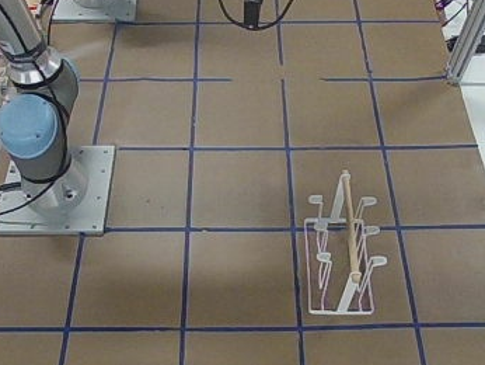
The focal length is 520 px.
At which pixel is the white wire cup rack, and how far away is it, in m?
(339, 270), 1.112 m
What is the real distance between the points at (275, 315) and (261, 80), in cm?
69.0
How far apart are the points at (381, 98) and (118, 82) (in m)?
0.713
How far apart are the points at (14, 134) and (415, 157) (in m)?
0.915
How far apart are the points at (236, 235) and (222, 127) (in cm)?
33.0
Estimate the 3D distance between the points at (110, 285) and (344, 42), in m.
0.970
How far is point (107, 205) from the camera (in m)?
1.204
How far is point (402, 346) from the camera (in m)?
1.039
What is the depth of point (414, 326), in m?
1.060
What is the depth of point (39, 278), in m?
1.121
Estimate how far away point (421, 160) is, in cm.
127.3
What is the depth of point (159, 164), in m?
1.270
